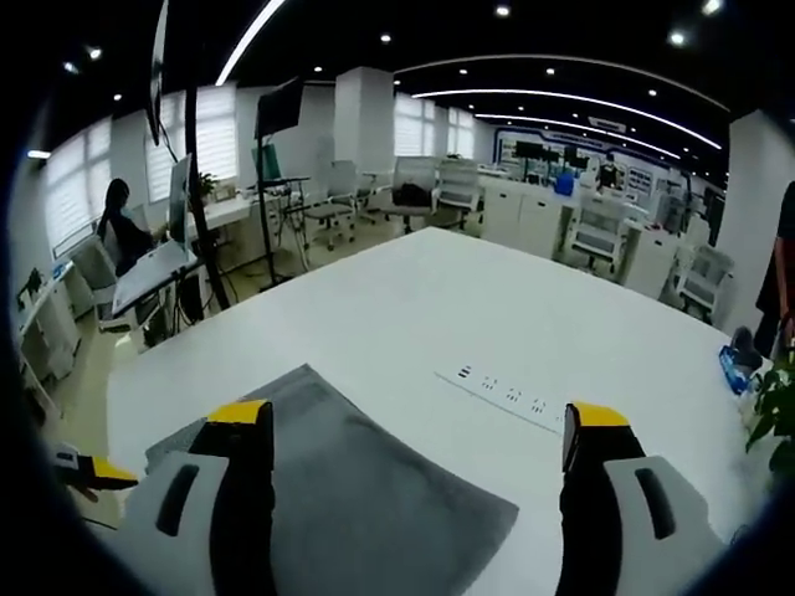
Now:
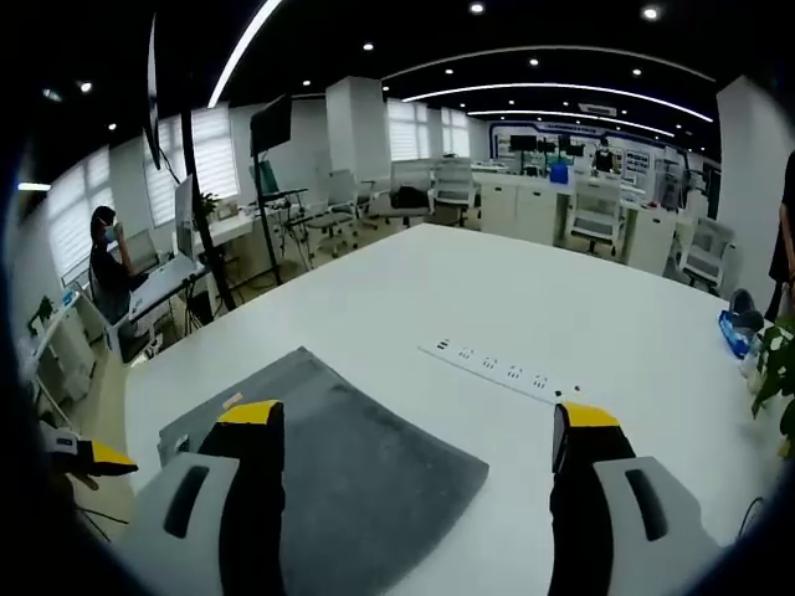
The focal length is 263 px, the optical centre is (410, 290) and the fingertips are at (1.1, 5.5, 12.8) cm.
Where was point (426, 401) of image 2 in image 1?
[450, 438]
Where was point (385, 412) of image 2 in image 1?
[409, 452]
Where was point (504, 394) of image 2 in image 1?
[529, 430]
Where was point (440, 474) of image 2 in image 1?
[468, 517]
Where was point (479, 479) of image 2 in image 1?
[509, 522]
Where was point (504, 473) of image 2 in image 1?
[532, 513]
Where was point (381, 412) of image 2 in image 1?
[404, 452]
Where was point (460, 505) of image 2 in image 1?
[490, 549]
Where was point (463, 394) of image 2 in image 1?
[489, 430]
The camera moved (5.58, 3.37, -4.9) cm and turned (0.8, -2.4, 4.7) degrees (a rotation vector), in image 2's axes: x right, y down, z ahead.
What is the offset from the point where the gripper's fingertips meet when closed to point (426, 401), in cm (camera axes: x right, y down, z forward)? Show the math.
Match in image 1: (450, 438)
Lens distortion: too large to triangulate
Depth by eye ≈ 33.4 cm
Right of the camera ≈ 2.2 cm
Down from the camera ≈ 15.2 cm
Offset = (right, down, depth) − fingertips = (2.2, 15.2, 33.4) − (1.1, 5.5, 12.8) = (1.1, 9.7, 20.6) cm
Between the fingers? no
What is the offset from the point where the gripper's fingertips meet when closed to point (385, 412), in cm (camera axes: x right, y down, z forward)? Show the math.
Match in image 1: (409, 452)
Lens distortion: large, but it has little effect on this depth
With the camera's turn undone = (409, 452) rotated by (-0.8, 2.4, -4.7) degrees = (434, 456)
Parallax in x = 434 − 385 = 49 px
Pixels from centre = 434 − 410 = 24 px
Depth = (focal length × move right − pixels from centre × move ahead) / parallax = (263 × 5.58 − 24 × (-4.9)) / 49 = (1467.54 − (-117.6)) / 49 = 1585.14 / 49 = 32.3 cm
Right of the camera ≈ -3.4 cm
Down from the camera ≈ 16.4 cm
Offset = (right, down, depth) − fingertips = (-3.4, 16.4, 32.3) − (1.1, 5.5, 12.8) = (-4.5, 10.9, 19.5) cm
Between the fingers? no
